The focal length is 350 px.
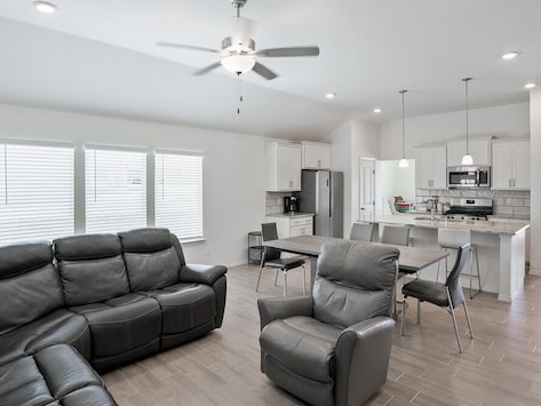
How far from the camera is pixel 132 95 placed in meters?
4.57

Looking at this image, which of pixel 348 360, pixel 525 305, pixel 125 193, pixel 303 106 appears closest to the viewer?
pixel 348 360

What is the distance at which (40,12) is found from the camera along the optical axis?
115 inches

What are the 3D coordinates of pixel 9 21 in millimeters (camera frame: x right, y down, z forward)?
(-2375, -1656, 3085)

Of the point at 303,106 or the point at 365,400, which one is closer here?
the point at 365,400

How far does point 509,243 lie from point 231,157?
14.8ft

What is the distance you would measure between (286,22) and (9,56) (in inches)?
110

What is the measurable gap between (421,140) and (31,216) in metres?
7.29

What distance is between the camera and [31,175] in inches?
169

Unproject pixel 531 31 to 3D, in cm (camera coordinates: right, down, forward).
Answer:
(259, -171, 349)

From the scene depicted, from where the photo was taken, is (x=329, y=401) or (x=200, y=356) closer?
(x=329, y=401)

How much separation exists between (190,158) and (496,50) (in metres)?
4.52

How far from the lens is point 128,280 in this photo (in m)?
3.41

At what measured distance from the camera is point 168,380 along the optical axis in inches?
106

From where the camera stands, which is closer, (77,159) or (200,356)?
(200,356)

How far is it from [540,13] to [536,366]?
305cm

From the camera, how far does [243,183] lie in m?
6.74

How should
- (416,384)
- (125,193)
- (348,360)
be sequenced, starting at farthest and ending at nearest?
(125,193) → (416,384) → (348,360)

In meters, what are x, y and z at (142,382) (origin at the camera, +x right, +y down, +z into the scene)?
(-0.99, 1.39, 2.66)

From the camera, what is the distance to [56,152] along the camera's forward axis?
450cm

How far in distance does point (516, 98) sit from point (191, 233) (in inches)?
242

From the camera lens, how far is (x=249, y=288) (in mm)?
5075

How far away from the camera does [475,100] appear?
20.4 feet
